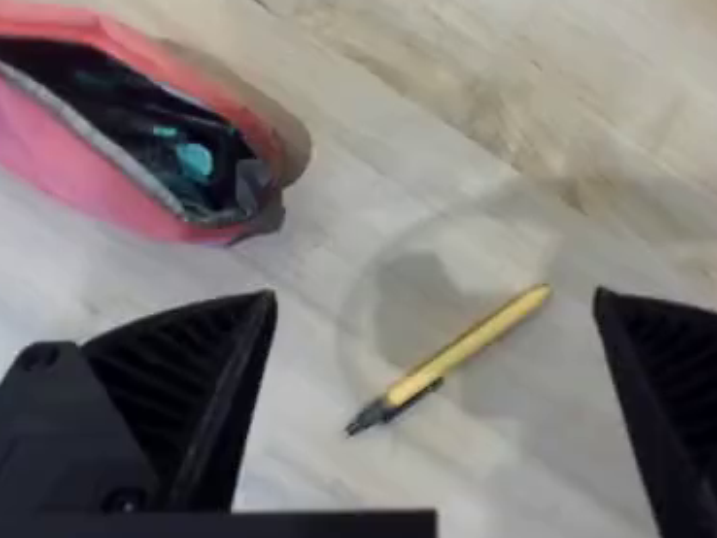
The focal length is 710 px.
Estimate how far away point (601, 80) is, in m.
0.41
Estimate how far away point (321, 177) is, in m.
0.42
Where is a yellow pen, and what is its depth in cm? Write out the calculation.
Location: (420, 383)
Endpoints: (348, 434), (549, 287)
Size in pixels = sqrt((549 - 348)^2 + (434 - 287)^2) = 249 px
Physical size ≈ 15.0 cm
Distance from the camera = focal length * physical size / size in pixels = 710 * 15.0 / 249 = 42.8 cm
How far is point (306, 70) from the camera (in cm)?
42.0
